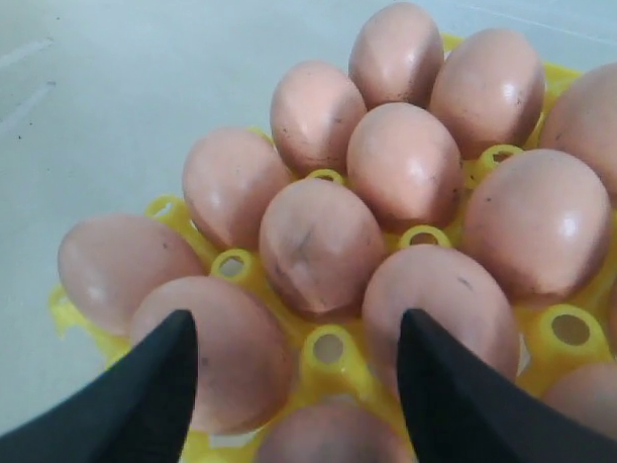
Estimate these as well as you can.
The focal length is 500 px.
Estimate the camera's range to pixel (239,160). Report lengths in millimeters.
179 millimeters
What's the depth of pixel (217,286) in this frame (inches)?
5.6 inches
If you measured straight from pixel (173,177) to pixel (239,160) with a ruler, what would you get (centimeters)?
11.4 centimeters
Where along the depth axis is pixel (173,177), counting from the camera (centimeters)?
28.0 centimeters
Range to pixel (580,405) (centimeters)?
11.2 centimeters
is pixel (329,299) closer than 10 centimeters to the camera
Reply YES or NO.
NO
